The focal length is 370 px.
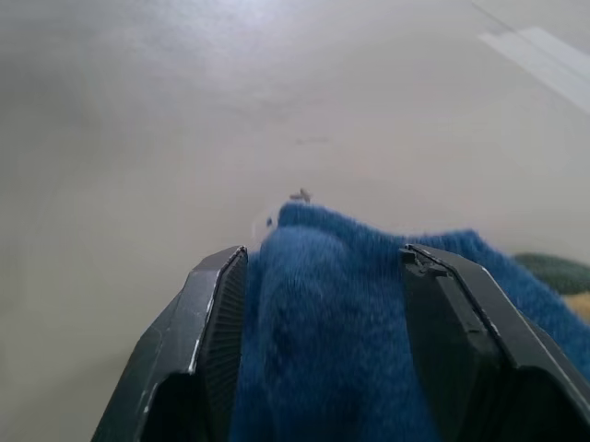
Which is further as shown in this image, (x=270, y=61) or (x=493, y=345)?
(x=270, y=61)

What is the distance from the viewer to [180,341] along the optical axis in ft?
0.205

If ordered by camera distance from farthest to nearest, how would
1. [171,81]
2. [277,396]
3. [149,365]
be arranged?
[171,81]
[277,396]
[149,365]

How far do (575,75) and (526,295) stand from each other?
0.217 meters

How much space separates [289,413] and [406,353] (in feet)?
0.109

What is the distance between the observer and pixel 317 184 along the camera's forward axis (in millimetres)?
160

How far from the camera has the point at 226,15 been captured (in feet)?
0.860

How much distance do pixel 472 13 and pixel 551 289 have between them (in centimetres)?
26.3

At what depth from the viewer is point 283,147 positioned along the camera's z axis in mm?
177

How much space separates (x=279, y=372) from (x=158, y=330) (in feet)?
0.116

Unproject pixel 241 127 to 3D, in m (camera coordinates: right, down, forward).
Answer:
(-0.024, -0.048, 0.185)

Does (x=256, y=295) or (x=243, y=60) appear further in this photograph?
(x=243, y=60)

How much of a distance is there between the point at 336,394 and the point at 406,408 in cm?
1.6

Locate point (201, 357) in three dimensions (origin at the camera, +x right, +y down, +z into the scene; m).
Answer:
(-0.015, 0.023, 0.060)

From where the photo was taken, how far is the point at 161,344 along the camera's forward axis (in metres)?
0.062

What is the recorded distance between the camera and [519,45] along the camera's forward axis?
0.260 meters

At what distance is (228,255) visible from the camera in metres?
0.087

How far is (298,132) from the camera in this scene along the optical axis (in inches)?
7.28

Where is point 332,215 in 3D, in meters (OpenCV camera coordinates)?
(0.014, -0.002, 0.119)

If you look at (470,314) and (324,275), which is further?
(324,275)

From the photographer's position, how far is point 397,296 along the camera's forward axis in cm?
10.3

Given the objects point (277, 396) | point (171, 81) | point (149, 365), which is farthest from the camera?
point (171, 81)

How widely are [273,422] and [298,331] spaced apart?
2.1 cm
